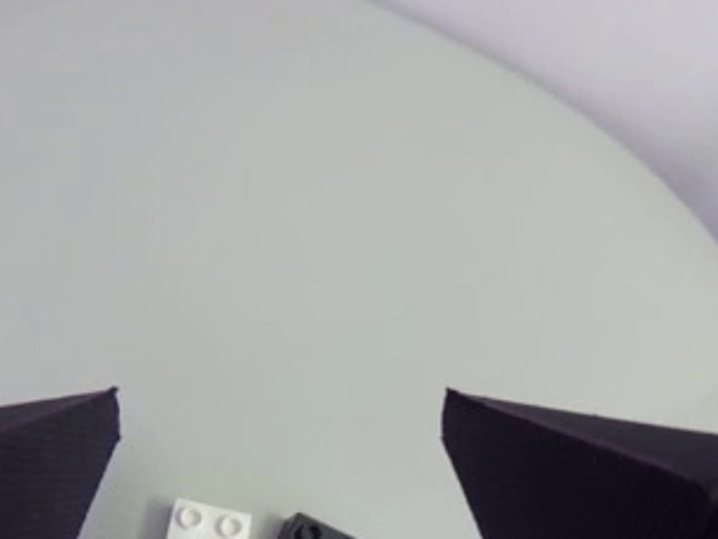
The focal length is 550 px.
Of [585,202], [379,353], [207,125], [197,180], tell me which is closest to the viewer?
[379,353]

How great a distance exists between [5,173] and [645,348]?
465 mm

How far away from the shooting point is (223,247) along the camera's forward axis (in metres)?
0.297

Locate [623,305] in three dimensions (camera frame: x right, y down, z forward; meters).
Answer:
(0.218, 0.029, 0.409)

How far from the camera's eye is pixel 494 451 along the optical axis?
94 mm

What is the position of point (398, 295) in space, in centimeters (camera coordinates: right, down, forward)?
(2.4, 1.6, 32.3)

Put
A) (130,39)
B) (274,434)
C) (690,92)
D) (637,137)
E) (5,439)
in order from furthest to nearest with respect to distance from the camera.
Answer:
(637,137), (690,92), (130,39), (274,434), (5,439)

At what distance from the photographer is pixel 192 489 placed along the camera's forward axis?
212mm

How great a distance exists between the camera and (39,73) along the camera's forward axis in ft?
1.081

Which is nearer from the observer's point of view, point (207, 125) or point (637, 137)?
point (207, 125)

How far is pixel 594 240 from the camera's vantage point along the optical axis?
17.69 inches

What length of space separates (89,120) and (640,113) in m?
0.623

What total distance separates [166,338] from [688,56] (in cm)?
64.4

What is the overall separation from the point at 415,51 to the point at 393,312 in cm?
34.5

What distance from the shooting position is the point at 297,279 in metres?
0.302

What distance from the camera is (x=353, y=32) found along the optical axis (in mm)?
523

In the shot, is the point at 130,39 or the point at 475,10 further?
the point at 475,10

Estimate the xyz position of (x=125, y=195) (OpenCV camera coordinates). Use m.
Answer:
(-0.134, -0.043, 0.293)

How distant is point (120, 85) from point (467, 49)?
41.7 cm

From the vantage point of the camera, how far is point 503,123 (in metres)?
0.514

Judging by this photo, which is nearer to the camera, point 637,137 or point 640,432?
point 640,432

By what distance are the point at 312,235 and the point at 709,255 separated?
49.4cm

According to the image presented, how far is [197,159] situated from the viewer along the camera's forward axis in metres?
0.331
